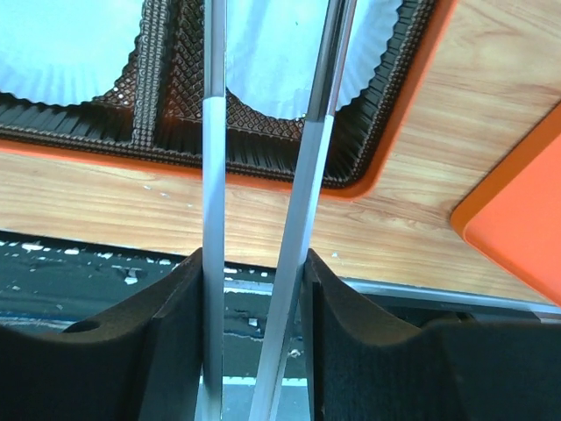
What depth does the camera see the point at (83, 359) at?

Around 1.8 inches

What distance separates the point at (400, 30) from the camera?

Around 7.6 inches

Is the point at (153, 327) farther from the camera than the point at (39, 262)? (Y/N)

N

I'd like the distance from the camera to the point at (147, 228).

Around 9.4 inches

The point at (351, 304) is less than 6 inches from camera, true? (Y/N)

Y

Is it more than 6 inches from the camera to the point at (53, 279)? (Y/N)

Y

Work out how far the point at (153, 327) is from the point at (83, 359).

Around 1.1 inches

